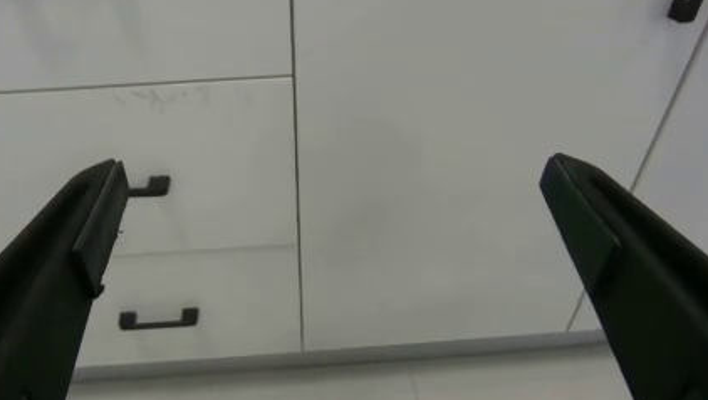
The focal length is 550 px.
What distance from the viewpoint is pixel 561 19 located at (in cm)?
52.5

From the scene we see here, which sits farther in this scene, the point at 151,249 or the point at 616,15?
the point at 151,249

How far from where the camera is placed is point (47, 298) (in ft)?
0.274

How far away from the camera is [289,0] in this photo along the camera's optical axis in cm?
47.3

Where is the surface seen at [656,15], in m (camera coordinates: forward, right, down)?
(0.540, 0.280, -0.171)

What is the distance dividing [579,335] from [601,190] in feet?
2.897

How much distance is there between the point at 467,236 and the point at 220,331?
0.346 meters

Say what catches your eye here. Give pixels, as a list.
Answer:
- white drawer fronts [99,152]

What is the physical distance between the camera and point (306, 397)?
82.6cm

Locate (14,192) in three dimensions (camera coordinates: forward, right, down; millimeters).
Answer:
(555, -367, -8)

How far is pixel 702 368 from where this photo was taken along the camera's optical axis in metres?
0.083

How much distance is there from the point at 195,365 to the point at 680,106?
0.712 metres

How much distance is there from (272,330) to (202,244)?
177 mm

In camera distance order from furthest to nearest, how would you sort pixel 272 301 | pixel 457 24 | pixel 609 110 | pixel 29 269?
pixel 272 301
pixel 609 110
pixel 457 24
pixel 29 269

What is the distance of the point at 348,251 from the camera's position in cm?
66.1

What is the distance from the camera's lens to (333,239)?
64.6 cm

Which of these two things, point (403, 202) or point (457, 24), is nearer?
point (457, 24)

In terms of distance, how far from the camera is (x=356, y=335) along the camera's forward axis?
2.501 feet
